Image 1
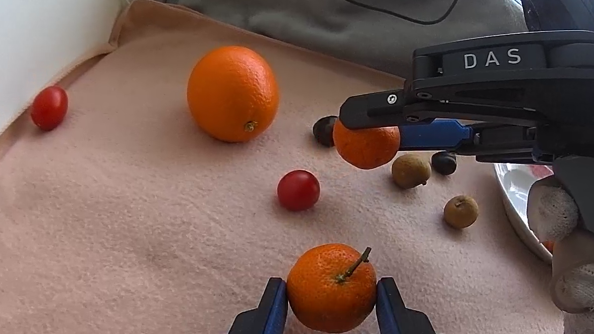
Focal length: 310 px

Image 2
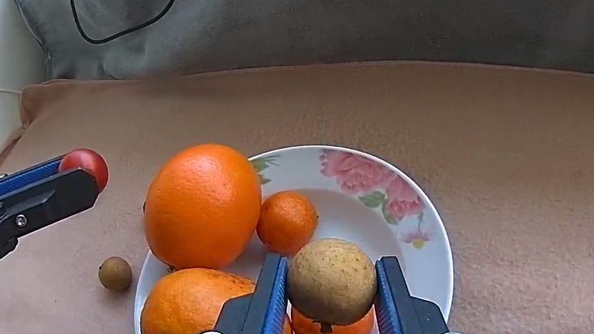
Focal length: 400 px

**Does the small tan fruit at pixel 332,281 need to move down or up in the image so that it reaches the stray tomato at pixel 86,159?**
up

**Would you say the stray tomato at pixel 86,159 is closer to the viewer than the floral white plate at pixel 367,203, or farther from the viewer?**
closer

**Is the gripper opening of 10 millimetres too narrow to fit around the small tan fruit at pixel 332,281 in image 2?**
Yes

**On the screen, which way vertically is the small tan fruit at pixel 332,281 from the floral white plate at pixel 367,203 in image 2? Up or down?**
down

